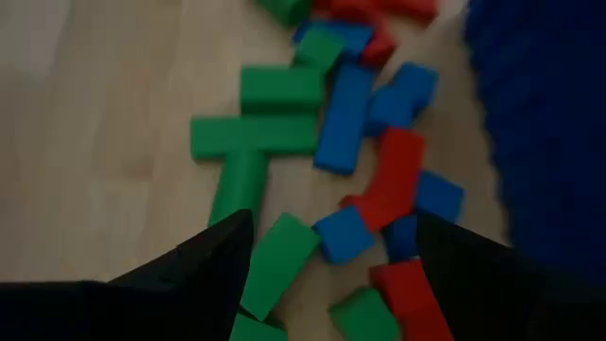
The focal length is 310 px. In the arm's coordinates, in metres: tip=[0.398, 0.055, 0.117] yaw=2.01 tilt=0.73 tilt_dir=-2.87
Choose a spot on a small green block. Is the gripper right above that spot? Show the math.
Small green block: at (285, 249)
Where the gripper would land: (301, 250)
Error right in the picture ≈ -0.010 m
Error up in the picture ≈ 0.000 m
Picture right, in the arm's axes = (cos(yaw), sin(yaw)) = (cos(2.01), sin(2.01)) = (-0.425, 0.905)
Picture up, in the arm's axes = (-sin(yaw), cos(yaw)) = (-0.905, -0.425)
Move = error right × picture right + error up × picture up = -0.010 × (-0.425, 0.905) + 0.000 × (-0.905, -0.425) = (0.004, -0.009) m
Target = tip + move = (0.398, 0.055) + (0.004, -0.009) = (0.402, 0.046) m
Length of the move = √(0.004² + (-0.009)²) = 0.010 m
Lined up (within 0.02 m)? 0.010 < 0.02, so yes
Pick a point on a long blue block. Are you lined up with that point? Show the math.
Long blue block: at (440, 194)
Where the gripper would land: (301, 250)
Error right in the picture ≈ 0.104 m
Error up in the picture ≈ 0.043 m
Picture right, in the arm's axes = (cos(yaw), sin(yaw)) = (cos(2.01), sin(2.01)) = (-0.425, 0.905)
Picture up, in the arm's axes = (-sin(yaw), cos(yaw)) = (-0.905, -0.425)
Move = error right × picture right + error up × picture up = 0.104 × (-0.425, 0.905) + 0.043 × (-0.905, -0.425) = (-0.083, 0.076) m
Target = tip + move = (0.398, 0.055) + (-0.083, 0.076) = (0.315, 0.131) m
Length of the move = √((-0.083)² + 0.076²) = 0.113 m
Lined up (within 0.02 m)? 0.113 ≥ 0.02, so no
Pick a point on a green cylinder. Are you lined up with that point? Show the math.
Green cylinder: at (240, 189)
Where the gripper would land: (301, 250)
Error right in the picture ≈ -0.040 m
Error up in the picture ≈ 0.037 m
Picture right, in the arm's axes = (cos(yaw), sin(yaw)) = (cos(2.01), sin(2.01)) = (-0.425, 0.905)
Picture up, in the arm's axes = (-sin(yaw), cos(yaw)) = (-0.905, -0.425)
Move = error right × picture right + error up × picture up = -0.040 × (-0.425, 0.905) + 0.037 × (-0.905, -0.425) = (-0.016, -0.052) m
Target = tip + move = (0.398, 0.055) + (-0.016, -0.052) = (0.382, 0.003) m
Length of the move = √((-0.016)² + (-0.052)²) = 0.054 m
Lined up (within 0.02 m)? 0.054 ≥ 0.02, so no
